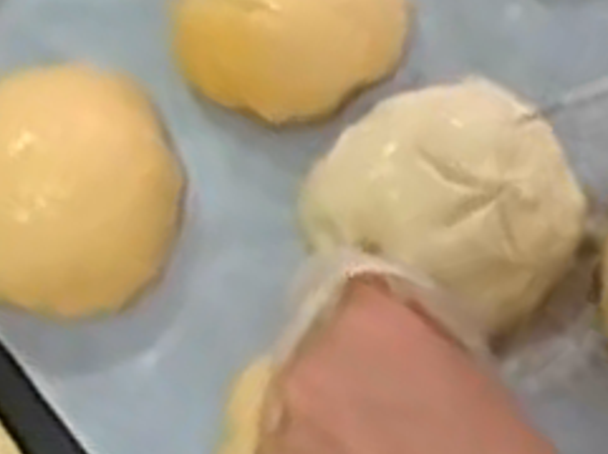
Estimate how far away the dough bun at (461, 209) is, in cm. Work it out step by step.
Edges: (332, 144), (571, 267)
Real size ≈ 8.2 cm
Size in pixels = √((571 - 332)² + (267 - 144)²) = 269 px
Focal length ≈ 1800 px
Distance from the camera = focal length × real size / size in pixels = 1800 × 8.2 / 269 = 54.9 cm
